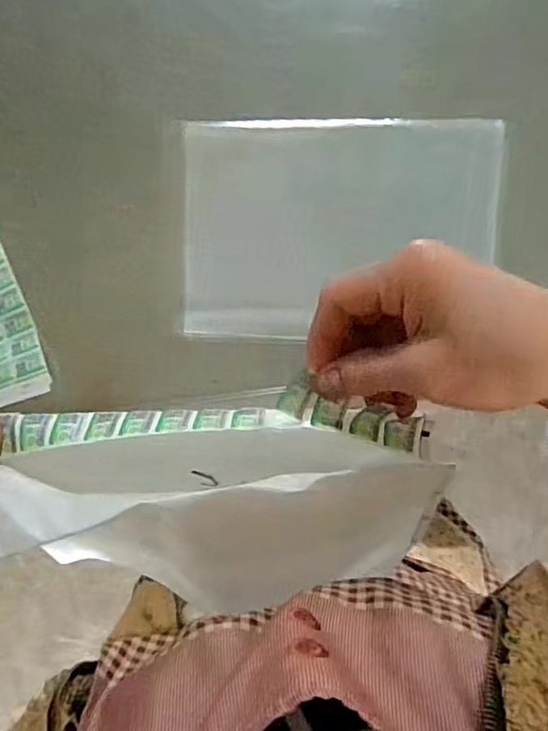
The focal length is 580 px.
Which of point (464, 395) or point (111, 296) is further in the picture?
point (111, 296)

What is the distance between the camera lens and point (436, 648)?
0.257 meters

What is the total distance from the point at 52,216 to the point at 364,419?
398 mm

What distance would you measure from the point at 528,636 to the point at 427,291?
15.6cm

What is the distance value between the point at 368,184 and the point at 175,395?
292 mm

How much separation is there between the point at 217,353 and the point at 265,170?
0.222 meters

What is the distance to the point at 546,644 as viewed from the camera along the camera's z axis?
251 millimetres

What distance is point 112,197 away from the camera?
23.24 inches

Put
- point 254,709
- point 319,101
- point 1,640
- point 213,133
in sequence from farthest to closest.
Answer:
point 1,640, point 319,101, point 213,133, point 254,709

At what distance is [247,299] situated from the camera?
524 mm

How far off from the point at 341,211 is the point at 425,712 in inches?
15.59

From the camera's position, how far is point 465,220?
1.647 feet

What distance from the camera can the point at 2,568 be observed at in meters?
1.219

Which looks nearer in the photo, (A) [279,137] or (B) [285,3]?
(A) [279,137]

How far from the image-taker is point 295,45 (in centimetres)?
58.5

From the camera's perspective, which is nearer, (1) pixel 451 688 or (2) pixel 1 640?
(1) pixel 451 688

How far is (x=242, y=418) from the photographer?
306 millimetres

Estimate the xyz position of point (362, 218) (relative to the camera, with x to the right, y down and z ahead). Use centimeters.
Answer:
(7.3, -12.1, 51.7)

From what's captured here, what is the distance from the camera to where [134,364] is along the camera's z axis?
2.038 ft

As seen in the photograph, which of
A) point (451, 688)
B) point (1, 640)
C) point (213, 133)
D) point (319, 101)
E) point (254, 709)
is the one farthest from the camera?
point (1, 640)

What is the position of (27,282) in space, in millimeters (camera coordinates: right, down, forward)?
(-233, -76, 546)

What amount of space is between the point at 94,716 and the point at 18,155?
0.464 meters

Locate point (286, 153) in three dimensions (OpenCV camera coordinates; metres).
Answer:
(0.008, -0.169, 0.501)
